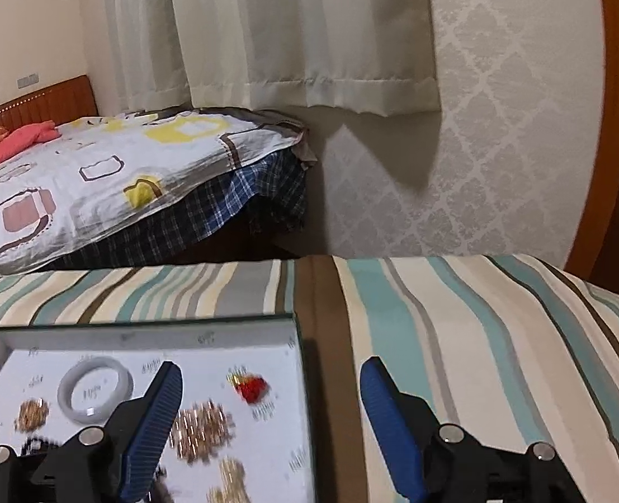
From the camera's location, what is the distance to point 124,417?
0.071m

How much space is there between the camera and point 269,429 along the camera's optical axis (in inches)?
8.36

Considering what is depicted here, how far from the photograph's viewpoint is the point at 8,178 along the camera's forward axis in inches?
31.22

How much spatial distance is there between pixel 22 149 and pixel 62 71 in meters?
0.920

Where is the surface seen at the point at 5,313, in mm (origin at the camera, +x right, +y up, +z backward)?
(-393, -72, -310)

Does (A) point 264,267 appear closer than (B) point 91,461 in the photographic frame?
No

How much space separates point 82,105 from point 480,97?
2.642 m

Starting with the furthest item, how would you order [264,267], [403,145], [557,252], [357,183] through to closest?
1. [357,183]
2. [403,145]
3. [557,252]
4. [264,267]

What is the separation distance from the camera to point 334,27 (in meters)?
0.624

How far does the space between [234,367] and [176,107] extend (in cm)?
123.4

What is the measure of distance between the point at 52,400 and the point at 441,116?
2.572 ft

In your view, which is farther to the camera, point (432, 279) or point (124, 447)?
point (432, 279)

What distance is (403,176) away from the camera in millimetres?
779

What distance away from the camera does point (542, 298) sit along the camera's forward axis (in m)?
0.319

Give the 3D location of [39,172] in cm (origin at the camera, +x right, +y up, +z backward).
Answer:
(-78.4, 25.9, -76.2)

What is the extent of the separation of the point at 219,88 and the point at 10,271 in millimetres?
766

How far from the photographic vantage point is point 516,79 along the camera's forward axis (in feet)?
1.640

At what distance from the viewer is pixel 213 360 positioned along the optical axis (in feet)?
0.870

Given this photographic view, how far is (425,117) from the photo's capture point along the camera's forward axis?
0.674 meters

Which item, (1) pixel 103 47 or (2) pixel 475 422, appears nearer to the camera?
(2) pixel 475 422

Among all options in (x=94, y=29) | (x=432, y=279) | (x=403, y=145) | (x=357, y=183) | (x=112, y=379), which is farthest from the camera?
(x=94, y=29)

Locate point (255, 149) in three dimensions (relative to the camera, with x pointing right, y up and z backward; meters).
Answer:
(-0.130, 0.259, -0.829)

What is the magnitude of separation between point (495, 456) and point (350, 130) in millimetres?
838
